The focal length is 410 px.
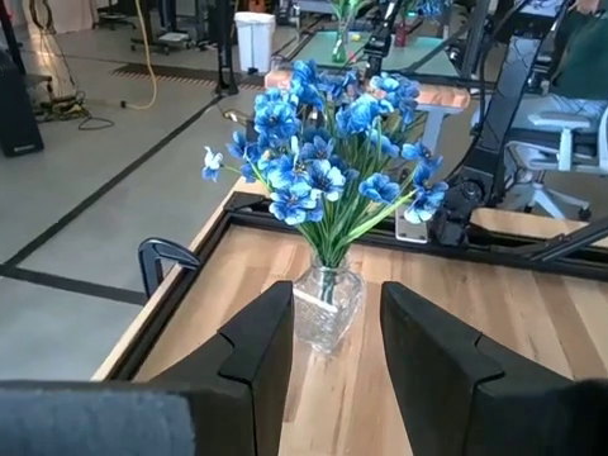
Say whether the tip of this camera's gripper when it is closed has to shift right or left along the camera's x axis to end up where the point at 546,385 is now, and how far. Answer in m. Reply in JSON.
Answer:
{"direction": "right", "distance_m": 0.024}

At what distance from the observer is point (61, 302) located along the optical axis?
1.72 m

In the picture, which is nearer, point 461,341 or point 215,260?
point 461,341

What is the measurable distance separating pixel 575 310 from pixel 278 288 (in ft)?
2.03

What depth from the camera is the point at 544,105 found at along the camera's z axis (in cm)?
190.6

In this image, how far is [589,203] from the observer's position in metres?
2.47

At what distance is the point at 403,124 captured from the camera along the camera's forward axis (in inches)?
14.48

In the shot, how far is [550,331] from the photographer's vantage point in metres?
0.54

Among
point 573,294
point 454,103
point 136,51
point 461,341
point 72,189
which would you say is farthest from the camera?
point 136,51

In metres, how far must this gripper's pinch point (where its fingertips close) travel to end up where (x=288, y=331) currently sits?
0.03

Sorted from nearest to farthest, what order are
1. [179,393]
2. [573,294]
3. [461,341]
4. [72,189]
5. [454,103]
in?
[179,393], [461,341], [573,294], [454,103], [72,189]

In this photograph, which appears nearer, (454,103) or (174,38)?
(454,103)

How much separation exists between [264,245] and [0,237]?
2041 mm

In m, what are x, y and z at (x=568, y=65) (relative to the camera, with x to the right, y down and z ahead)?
(1.147, -0.707, 1.769)

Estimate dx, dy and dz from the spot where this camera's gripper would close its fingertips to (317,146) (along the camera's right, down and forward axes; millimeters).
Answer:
(1, -90, 242)

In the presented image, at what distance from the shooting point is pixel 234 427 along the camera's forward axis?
47 mm

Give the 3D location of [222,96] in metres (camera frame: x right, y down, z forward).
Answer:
(-0.814, -1.307, 4.096)

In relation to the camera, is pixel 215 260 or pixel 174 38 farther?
pixel 174 38

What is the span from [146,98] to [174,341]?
4.01 m

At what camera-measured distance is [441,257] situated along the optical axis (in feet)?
2.17

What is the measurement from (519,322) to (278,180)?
42.3 cm

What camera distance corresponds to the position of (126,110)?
3.69 m

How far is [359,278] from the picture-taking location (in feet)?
1.55

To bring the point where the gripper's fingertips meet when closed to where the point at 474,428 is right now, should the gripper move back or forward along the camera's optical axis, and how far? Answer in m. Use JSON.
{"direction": "back", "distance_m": 0.050}

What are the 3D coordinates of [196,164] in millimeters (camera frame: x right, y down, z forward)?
(-749, -448, 2877)

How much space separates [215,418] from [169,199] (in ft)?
8.41

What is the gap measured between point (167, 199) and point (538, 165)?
2028 millimetres
